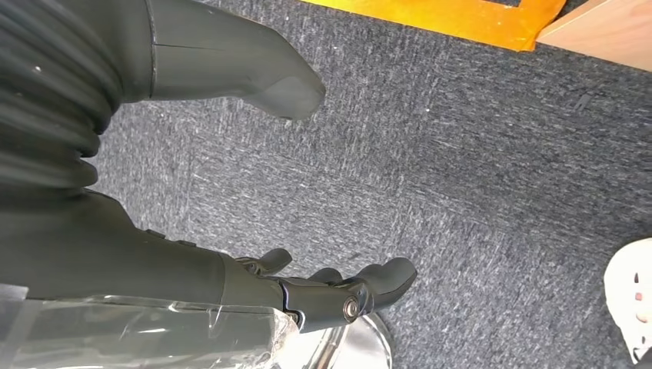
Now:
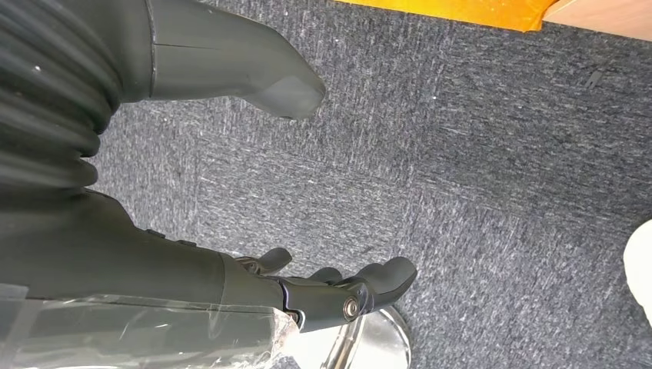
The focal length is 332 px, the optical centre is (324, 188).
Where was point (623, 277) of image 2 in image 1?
[603, 297]
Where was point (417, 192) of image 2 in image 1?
[406, 202]
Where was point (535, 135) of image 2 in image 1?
[524, 153]
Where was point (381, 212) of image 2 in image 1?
[370, 220]
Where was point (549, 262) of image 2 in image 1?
[532, 279]
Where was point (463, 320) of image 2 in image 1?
[445, 331]
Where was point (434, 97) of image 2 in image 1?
[428, 109]
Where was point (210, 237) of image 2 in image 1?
[200, 235]
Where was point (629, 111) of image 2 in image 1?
[615, 135]
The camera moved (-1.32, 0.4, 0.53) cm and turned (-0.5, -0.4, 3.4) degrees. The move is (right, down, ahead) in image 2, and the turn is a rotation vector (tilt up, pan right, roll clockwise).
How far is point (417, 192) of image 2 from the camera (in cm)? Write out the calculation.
Same point in image 1: (406, 202)
Lens distortion: small
Corrected for the turn = (406, 202) rotated by (0.5, 0.4, -3.4) degrees = (409, 194)
Shift in x = 409 − 417 = -8 px, too small to triangulate
Depth by eye ≈ 61.9 cm
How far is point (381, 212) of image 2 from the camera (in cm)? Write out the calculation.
Same point in image 1: (370, 220)
Lens distortion: small
Corrected for the turn = (370, 220) rotated by (0.5, 0.4, -3.4) degrees = (374, 214)
Shift in x = 374 − 381 = -7 px, too small to triangulate
Depth by eye ≈ 65.3 cm
